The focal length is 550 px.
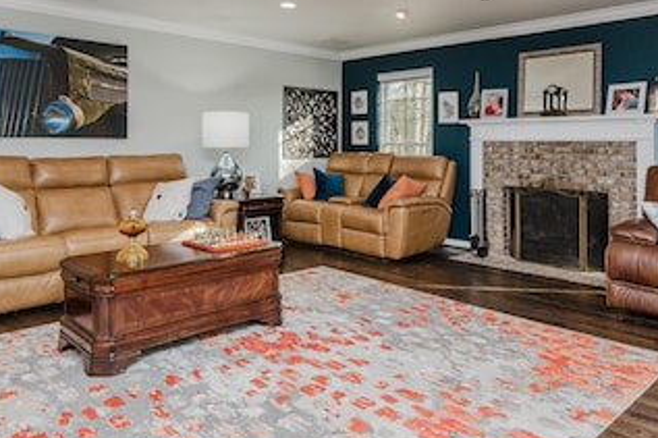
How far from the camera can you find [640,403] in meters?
2.42

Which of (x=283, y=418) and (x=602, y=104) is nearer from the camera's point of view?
(x=283, y=418)

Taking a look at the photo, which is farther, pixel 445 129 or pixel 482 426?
pixel 445 129

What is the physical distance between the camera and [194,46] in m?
5.74

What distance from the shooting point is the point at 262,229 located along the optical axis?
3.70 meters

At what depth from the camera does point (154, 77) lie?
5.52 meters

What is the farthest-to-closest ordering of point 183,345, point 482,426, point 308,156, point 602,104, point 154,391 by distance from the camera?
point 308,156, point 602,104, point 183,345, point 154,391, point 482,426

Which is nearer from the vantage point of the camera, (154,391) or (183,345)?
(154,391)

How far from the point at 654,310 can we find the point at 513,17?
118 inches

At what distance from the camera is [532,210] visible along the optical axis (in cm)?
528

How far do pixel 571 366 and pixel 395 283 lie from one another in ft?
6.12

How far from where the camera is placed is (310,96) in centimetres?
688

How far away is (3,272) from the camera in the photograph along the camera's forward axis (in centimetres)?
384

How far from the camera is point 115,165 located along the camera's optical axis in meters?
5.01

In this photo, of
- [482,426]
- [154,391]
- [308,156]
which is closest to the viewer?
[482,426]

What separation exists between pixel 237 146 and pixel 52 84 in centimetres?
173

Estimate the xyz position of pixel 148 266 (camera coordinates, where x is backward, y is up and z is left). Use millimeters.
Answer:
(-3048, -224, 930)

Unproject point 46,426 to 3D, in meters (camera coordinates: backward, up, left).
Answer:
(-2.44, -0.80, 1.10)

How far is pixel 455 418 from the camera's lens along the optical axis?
2378 millimetres

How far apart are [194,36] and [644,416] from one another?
5155mm

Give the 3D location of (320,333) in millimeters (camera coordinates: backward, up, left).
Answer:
(-3398, -651, 28)

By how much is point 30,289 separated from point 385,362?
8.25 ft

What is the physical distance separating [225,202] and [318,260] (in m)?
1.12
